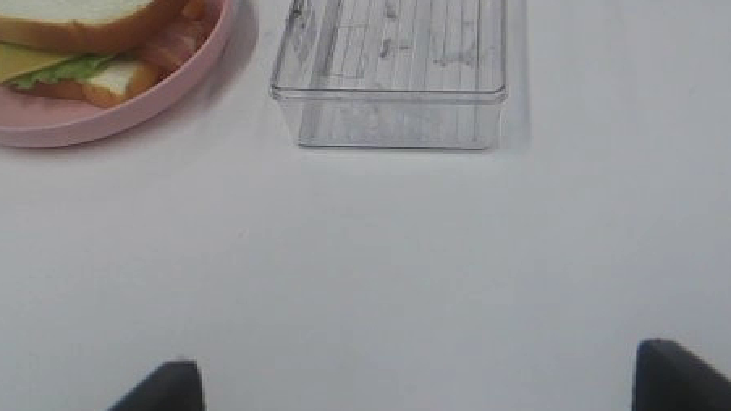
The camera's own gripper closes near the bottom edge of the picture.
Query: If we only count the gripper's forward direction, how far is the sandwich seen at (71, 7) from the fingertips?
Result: Still 39.9 centimeters.
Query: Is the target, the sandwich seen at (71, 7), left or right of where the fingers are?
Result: Easy: left.
